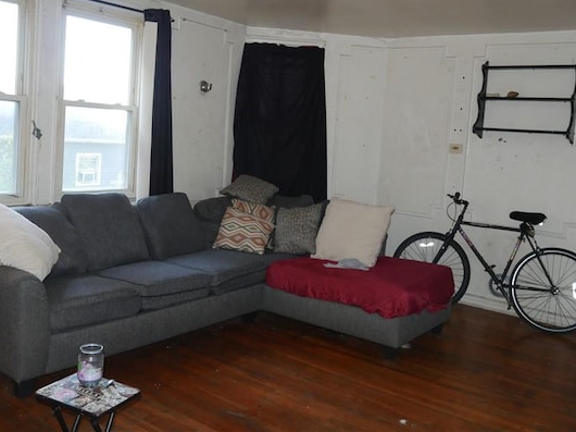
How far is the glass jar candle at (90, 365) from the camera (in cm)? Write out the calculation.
Opposite edges: (92, 342), (89, 387)
Physical span ≈ 17.0 cm
Span in the image = √((92 - 89)² + (387 - 342)²) = 45 px
Focal length ≈ 590 px
Distance = focal length · physical span / span in the image = 590 · 17.0 / 45 = 222.9 cm
